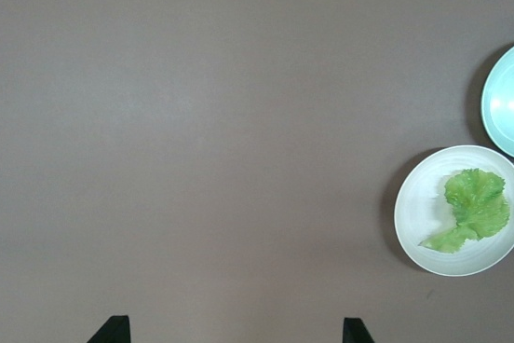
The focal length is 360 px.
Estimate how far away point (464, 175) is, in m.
0.608
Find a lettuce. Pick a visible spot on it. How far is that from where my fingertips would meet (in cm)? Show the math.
Where the fingertips would meet: at (236, 338), depth: about 16.4 cm
Lettuce: at (474, 195), depth: about 60.8 cm
Ahead = object depth - fingertip depth = 60.8 - 16.4 = 44.4 cm
Right of the fingertips: about 37.6 cm
Down from the fingertips: about -7.3 cm
Distance = sqrt(ahead^2 + right^2 + down^2) = sqrt(44.4^2 + 37.6^2 + (-7.3)^2) = 58.6 cm
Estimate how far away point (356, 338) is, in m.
0.130
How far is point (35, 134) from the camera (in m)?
0.618
